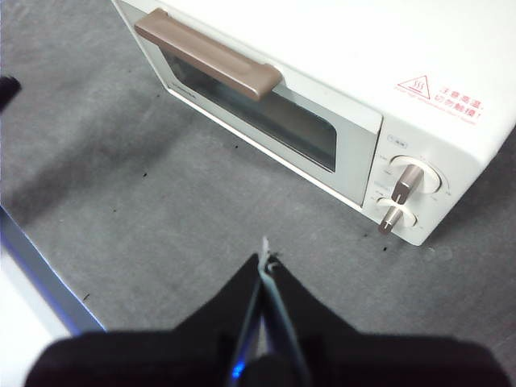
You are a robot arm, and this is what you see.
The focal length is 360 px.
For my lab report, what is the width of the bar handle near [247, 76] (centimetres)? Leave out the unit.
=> 2.3
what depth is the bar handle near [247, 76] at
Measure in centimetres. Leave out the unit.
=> 25.7
